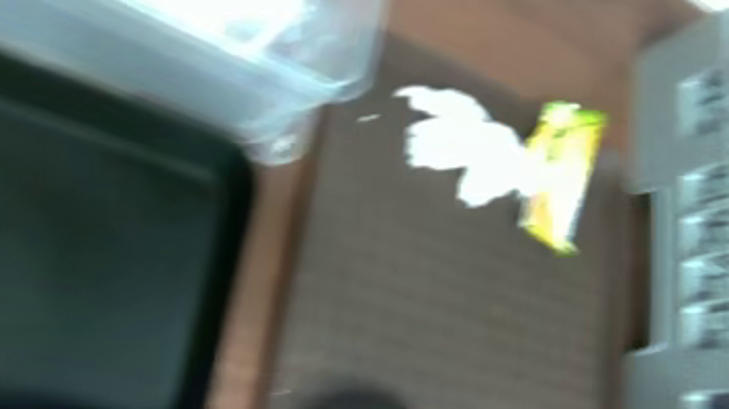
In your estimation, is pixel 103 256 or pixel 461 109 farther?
pixel 461 109

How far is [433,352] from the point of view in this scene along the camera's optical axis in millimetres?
459

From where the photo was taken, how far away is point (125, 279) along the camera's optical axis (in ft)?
1.22

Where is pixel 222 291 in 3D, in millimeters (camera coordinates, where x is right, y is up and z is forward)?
(-83, -51, 388)

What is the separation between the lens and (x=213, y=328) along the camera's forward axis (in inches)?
14.94

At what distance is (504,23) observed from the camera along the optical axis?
594 mm

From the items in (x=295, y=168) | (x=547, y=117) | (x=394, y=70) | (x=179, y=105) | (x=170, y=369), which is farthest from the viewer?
(x=547, y=117)

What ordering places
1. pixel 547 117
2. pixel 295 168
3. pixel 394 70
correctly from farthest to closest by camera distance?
pixel 547 117 → pixel 394 70 → pixel 295 168

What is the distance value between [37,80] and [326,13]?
0.19 metres

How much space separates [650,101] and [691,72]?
4.3 cm

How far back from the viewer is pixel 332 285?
0.43 m

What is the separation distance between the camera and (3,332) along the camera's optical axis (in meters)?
0.34

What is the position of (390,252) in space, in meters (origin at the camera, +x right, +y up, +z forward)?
(0.018, -0.034, 0.465)

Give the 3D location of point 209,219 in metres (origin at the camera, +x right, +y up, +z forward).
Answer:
(-0.095, -0.010, 0.408)

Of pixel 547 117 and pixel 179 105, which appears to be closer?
pixel 179 105

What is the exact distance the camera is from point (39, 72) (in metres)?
0.36

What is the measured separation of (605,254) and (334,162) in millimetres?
263

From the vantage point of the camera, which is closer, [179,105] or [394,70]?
[179,105]

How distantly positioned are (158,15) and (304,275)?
0.18 m

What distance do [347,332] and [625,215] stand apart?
0.31 meters

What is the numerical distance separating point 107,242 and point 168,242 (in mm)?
35

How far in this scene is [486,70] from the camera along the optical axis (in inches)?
22.30

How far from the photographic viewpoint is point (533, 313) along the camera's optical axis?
514mm
